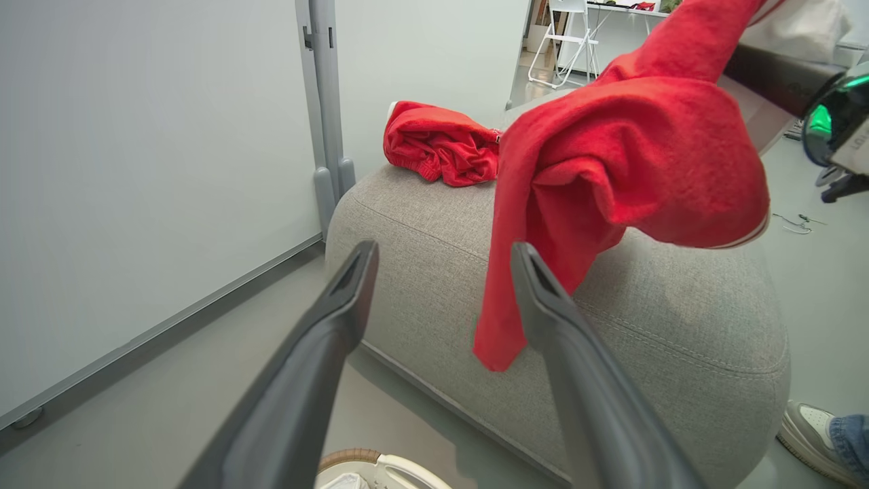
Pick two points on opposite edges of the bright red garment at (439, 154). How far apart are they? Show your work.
Real size ≈ 8.8 cm
Edge pixels: (434, 180), (450, 111)
Apparent size = √((450 - 434)² + (180 - 111)²) = 71 px
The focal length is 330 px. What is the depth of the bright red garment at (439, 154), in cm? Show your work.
Depth = focal length · real size / apparent size = 330 · 8.8 / 71 = 40.9 cm
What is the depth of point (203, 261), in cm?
56.7
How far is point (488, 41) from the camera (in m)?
1.112
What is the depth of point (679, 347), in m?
0.284
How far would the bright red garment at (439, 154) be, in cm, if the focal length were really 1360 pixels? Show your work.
Depth = focal length · real size / apparent size = 1360 · 8.8 / 71 = 168.6 cm
